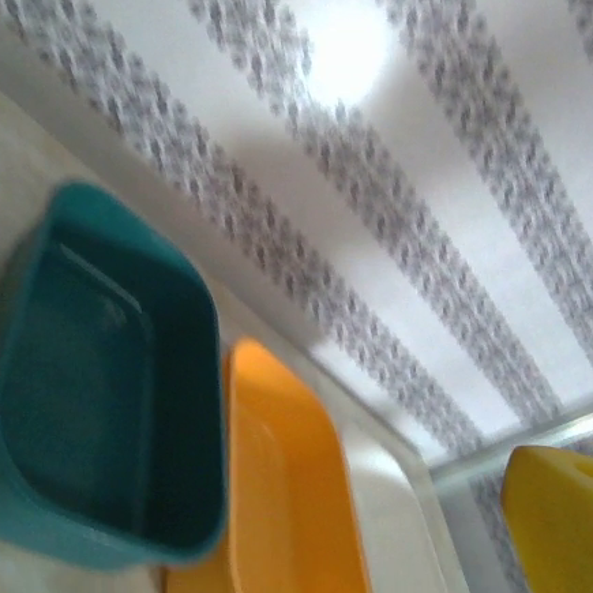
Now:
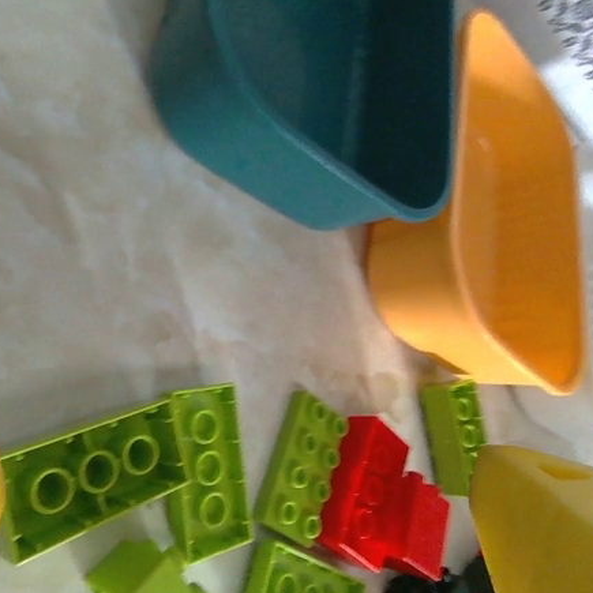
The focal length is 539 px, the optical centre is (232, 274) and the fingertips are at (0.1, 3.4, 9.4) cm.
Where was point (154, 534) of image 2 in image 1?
out of view
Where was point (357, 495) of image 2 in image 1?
out of view
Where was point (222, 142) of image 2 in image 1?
[6, 518]
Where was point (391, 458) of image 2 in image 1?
out of view
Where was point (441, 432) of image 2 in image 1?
out of view
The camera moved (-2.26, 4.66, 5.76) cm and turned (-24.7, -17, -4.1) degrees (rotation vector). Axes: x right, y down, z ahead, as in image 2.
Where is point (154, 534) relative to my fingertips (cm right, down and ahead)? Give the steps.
Match in image 1: out of view, so can't triangulate
Depth by eye ~ 20.4 cm
Right of the camera = (x - centre x) * depth / focal length = (154 - 232) * 20.4 / 539 = -3.0 cm
Down from the camera = (y - centre y) * depth / focal length = (534 - 274) * 20.4 / 539 = 9.8 cm
Offset = (right, down, depth) - fingertips = (-3.0, 9.8, 20.4) - (0.1, 3.4, 9.4) = (-3.1, 6.4, 11.0) cm
Would the fingertips close on that exact spot? no
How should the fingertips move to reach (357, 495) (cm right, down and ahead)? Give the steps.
Match in image 1: out of view, so can't triangulate
Depth by eye ~ 25.0 cm
Right of the camera = (x - centre x) * depth / focal length = (357 - 232) * 25.0 / 539 = 5.8 cm
Down from the camera = (y - centre y) * depth / focal length = (495 - 274) * 25.0 / 539 = 10.3 cm
Offset = (right, down, depth) - fingertips = (5.8, 10.3, 25.0) - (0.1, 3.4, 9.4) = (5.7, 6.9, 15.6) cm
Would the fingertips close on that exact spot? no
